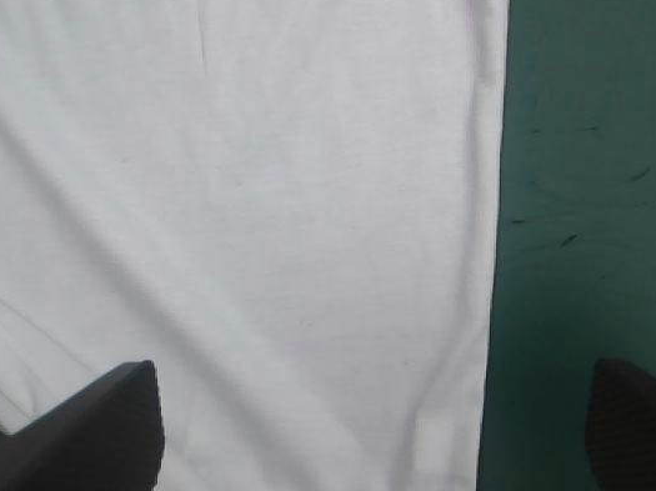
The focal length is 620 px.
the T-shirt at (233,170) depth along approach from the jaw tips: 15.1 centimetres
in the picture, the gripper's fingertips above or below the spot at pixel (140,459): above
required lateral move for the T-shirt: left
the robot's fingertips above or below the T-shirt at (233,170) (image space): below
